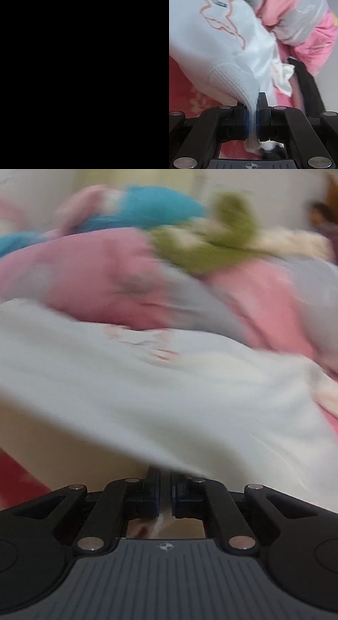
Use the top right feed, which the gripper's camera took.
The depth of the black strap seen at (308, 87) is 921 millimeters.
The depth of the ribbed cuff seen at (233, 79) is 137 millimeters.
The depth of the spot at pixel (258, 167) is 67 millimeters.
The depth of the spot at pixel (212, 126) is 90 millimeters.
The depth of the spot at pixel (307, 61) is 1085 millimeters.
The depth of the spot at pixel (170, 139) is 83 millimeters.
